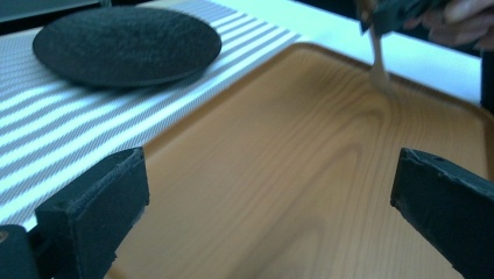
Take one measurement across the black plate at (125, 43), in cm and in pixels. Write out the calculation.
Real size ≈ 20.4 cm
Edges: (33, 47), (220, 47)
Apparent size = 220 - 33 = 187 px
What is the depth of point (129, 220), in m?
0.075
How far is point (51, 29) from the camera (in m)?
0.304
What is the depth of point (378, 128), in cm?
26.6
